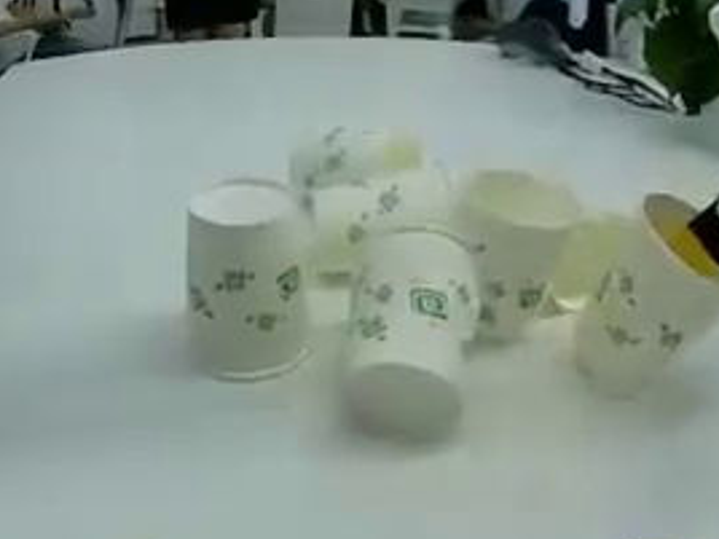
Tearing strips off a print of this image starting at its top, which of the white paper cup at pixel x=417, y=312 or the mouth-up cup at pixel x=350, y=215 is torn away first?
the mouth-up cup
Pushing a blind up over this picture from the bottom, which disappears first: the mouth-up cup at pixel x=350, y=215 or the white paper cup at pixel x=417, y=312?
the white paper cup
